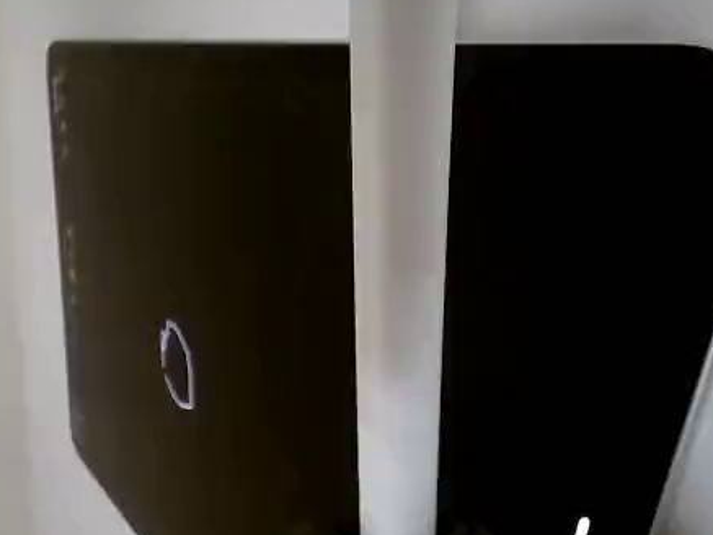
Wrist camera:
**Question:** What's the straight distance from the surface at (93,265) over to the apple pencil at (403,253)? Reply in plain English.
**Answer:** Measured point to point, the surface at (93,265) and the apple pencil at (403,253) are 218mm apart.

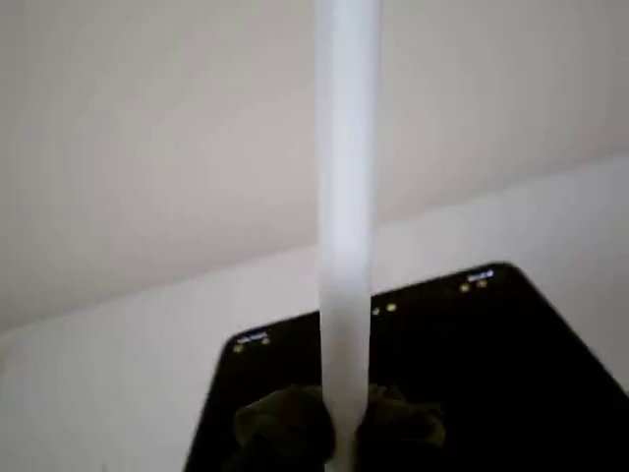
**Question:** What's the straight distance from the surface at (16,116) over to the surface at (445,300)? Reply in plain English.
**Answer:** Measured point to point, the surface at (16,116) and the surface at (445,300) are 462mm apart.

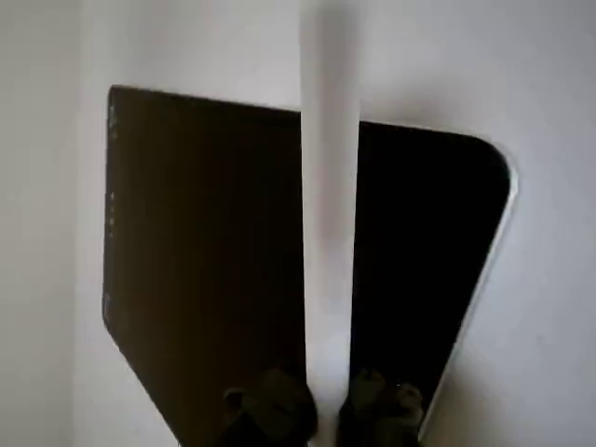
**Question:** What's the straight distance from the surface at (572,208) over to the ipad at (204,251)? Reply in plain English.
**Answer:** Measured point to point, the surface at (572,208) and the ipad at (204,251) are 143mm apart.

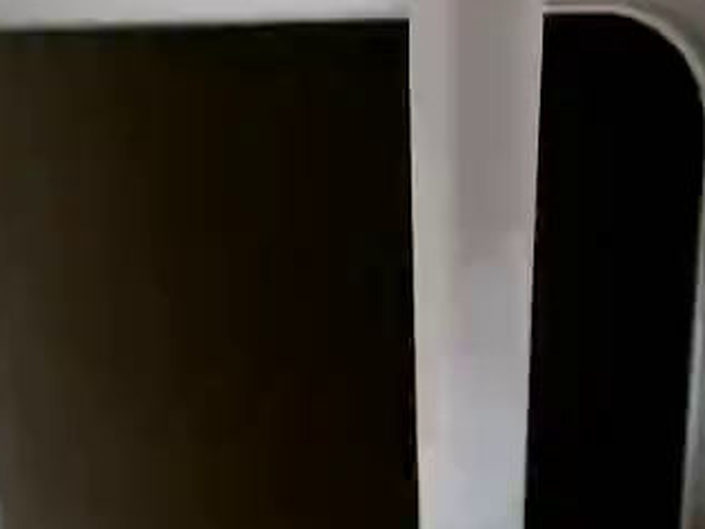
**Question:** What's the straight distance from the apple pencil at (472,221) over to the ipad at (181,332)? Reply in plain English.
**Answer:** Measured point to point, the apple pencil at (472,221) and the ipad at (181,332) are 109mm apart.

